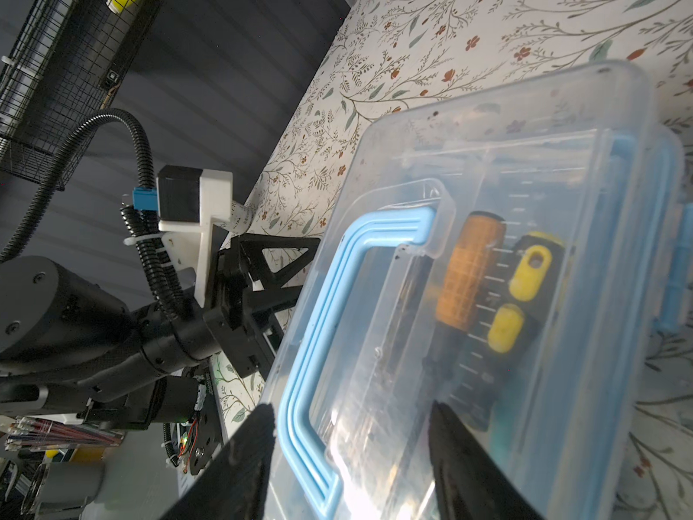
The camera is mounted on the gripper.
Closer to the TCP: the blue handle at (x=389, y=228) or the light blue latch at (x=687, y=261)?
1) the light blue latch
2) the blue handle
2)
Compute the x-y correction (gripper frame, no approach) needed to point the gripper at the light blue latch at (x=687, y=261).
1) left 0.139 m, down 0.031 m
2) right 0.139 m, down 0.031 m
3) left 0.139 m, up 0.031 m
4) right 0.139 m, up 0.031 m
4)
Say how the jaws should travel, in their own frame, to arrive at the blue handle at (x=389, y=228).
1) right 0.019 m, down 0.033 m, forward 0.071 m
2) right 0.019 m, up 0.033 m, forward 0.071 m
2)
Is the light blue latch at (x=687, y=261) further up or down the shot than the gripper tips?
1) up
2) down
1)
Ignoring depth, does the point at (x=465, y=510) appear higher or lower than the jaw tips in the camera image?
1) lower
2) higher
1)
